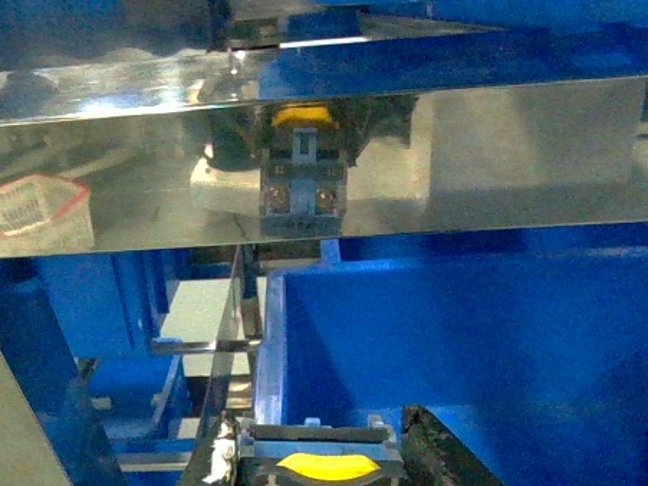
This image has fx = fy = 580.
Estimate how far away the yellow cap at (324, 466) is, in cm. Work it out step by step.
True size ~ 1.5 cm
Opposite edges: (282, 466), (378, 468)
Size in the image = sqrt((378 - 282)**2 + (468 - 466)**2) = 96 px
Depth = focal length * true size / size in the image = 580 * 1.5 / 96 = 9.1 cm
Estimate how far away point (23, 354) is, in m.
0.197
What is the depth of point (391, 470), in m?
0.089
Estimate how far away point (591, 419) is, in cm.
58.0
